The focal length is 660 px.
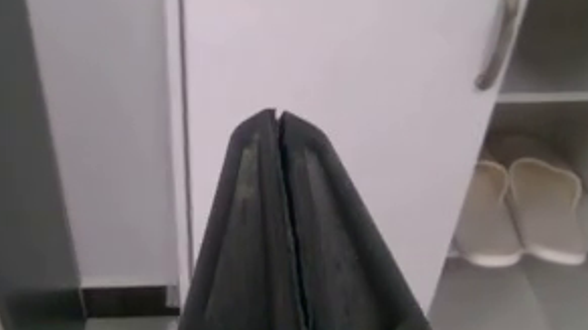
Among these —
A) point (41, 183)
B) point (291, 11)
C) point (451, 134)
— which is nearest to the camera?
point (291, 11)

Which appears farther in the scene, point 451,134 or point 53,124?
point 53,124

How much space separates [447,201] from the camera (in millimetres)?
568

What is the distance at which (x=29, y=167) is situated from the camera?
677 millimetres

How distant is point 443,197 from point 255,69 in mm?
206

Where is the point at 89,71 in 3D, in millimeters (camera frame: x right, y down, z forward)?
(-233, -106, 731)

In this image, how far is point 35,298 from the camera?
69.0 centimetres

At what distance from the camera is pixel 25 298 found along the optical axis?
0.653m

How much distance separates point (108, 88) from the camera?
74.7cm

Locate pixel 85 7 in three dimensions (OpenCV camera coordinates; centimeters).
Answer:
(-22.3, -16.8, 68.2)

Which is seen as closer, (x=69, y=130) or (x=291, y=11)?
(x=291, y=11)

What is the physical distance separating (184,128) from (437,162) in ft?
0.668

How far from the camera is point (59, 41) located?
0.703m

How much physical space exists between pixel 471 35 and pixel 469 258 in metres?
0.294

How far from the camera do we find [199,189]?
0.521 metres

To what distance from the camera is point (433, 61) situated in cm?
47.7

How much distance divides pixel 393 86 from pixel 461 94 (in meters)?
0.054

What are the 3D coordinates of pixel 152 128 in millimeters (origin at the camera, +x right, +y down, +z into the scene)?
(-174, -44, 792)

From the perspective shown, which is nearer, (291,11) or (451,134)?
(291,11)

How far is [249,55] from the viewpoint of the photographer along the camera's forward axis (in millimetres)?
450

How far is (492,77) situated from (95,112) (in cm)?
47.0

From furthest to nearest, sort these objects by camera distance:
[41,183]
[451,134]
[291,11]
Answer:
1. [41,183]
2. [451,134]
3. [291,11]

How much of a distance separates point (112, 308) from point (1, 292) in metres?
0.425
